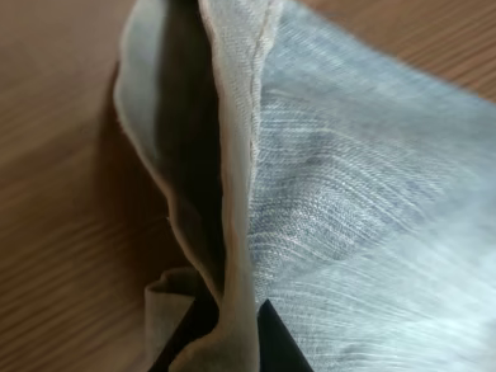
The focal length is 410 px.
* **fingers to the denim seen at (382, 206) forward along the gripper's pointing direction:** 3.9 inches.
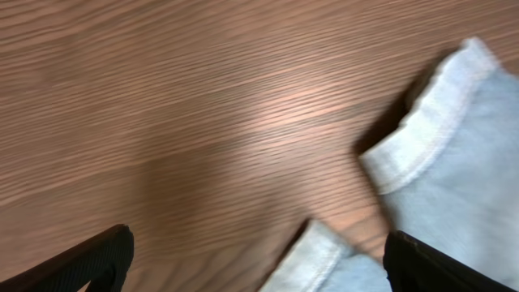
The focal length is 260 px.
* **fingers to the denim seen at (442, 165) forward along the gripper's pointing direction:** 5.3 inches.
